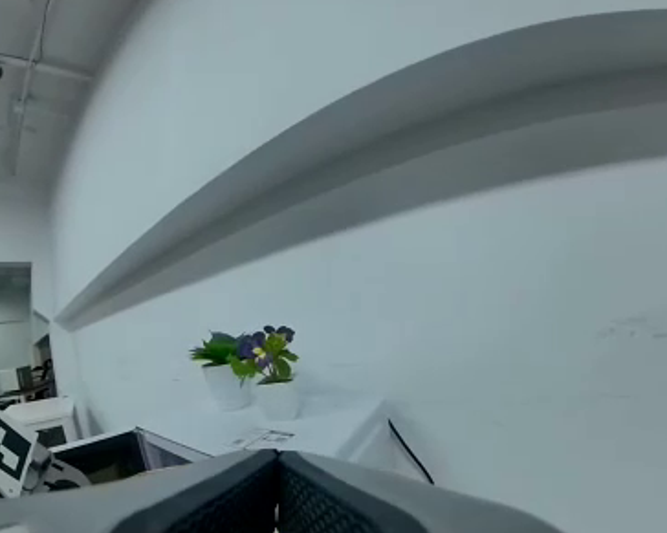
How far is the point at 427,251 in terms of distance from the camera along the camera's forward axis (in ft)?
1.638

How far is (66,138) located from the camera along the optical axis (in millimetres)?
1665

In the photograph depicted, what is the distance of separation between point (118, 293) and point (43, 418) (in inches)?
38.34

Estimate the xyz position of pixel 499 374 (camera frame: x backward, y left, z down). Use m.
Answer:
(-0.413, -0.280, 0.167)

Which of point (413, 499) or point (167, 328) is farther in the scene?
point (167, 328)

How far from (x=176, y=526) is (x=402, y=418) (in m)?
0.520

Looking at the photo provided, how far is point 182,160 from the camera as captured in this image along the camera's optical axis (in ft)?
2.059

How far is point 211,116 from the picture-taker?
0.579m

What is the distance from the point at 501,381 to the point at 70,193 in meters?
2.351

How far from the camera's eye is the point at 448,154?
49.6cm

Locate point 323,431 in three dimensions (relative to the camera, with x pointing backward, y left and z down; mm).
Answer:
(-344, 8, 228)

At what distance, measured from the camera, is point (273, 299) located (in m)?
0.663

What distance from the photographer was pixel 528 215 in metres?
0.423

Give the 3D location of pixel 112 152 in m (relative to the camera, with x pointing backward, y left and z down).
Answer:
(-0.930, 0.891, -0.521)

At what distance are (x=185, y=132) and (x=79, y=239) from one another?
116.9cm

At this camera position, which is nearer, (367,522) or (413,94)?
(367,522)

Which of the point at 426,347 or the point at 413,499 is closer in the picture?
the point at 413,499

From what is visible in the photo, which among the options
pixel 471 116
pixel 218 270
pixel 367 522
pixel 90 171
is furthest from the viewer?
pixel 90 171

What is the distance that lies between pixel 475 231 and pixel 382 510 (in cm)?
48.1

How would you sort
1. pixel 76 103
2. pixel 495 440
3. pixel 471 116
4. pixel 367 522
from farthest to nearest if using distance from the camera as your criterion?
pixel 76 103 > pixel 471 116 > pixel 495 440 > pixel 367 522

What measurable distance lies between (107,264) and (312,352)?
931 mm

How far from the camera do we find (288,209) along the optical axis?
663 millimetres

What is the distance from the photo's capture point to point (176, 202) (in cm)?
62.9
